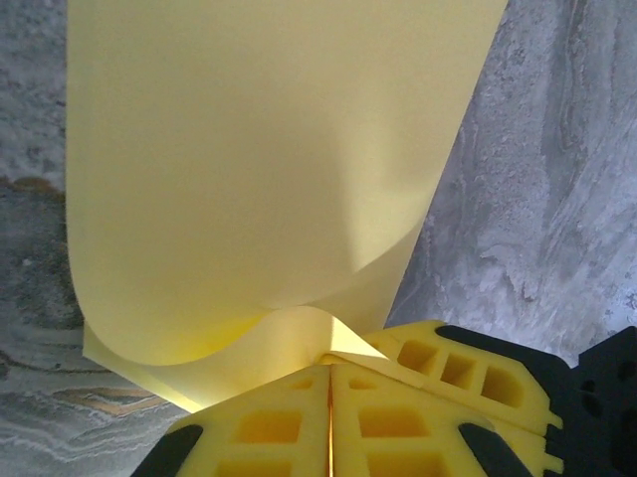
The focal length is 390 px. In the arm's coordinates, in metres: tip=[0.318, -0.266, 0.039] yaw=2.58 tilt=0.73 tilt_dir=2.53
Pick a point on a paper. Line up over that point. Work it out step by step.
Paper: pixel (259, 169)
Where the gripper would land: (274, 337)
Offset right in the image ≈ -0.001 m
Offset up in the image ≈ 0.048 m
Image right, in the arm's axes = (cos(yaw), sin(yaw)) = (cos(2.58), sin(2.58)) = (-0.846, 0.533)
Image up, in the arm's axes = (-sin(yaw), cos(yaw)) = (-0.533, -0.846)
Move = offset right × image right + offset up × image up = -0.001 × (-0.846, 0.533) + 0.048 × (-0.533, -0.846) = (-0.025, -0.041) m
New position = tip + move = (0.318, -0.266) + (-0.025, -0.041) = (0.293, -0.307) m
Length of the move = √((-0.025)² + (-0.041)²) = 0.048 m
Lined up to begin with (within 0.02 m)? 0.048 ≥ 0.02, so no
